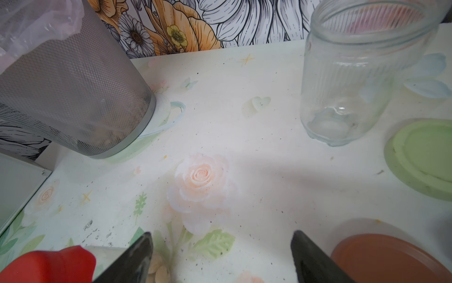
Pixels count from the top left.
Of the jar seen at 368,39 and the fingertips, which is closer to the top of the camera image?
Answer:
The jar seen at 368,39 is nearer the top of the camera image than the fingertips.
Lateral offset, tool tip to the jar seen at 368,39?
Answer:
Maybe 92 mm to the right.
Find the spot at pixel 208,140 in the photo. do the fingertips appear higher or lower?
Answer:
The fingertips are lower in the photo.
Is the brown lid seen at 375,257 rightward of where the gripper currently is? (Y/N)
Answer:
Y
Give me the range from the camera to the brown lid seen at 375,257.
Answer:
I'd say 133 mm.
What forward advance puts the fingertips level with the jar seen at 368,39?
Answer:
I'd say 57 mm.
